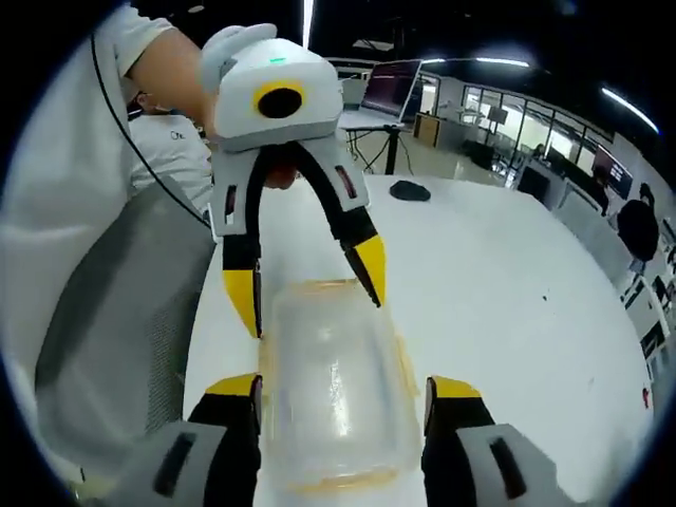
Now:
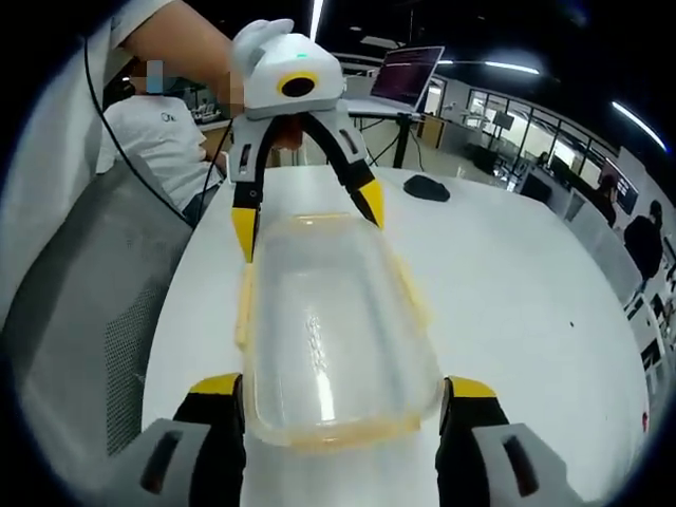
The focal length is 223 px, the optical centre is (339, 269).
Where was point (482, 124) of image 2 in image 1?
[477, 119]
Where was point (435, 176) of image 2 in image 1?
[421, 179]
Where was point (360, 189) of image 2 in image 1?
moved
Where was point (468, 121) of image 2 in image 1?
[464, 118]
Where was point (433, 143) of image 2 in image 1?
[430, 142]
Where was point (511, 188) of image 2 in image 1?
[510, 182]
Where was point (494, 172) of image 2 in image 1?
[492, 167]
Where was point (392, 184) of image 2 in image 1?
[380, 189]
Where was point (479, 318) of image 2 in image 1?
[448, 293]
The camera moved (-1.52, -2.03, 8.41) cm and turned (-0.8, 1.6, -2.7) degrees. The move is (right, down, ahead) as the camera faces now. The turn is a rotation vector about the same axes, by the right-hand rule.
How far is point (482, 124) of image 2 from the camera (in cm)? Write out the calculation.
Same point in image 1: (477, 119)
Lens distortion: too large to triangulate
Estimated depth ≈ 345.6 cm
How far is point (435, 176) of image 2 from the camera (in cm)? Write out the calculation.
Same point in image 1: (421, 179)
Lens distortion: too large to triangulate
Estimated depth ≈ 52.0 cm
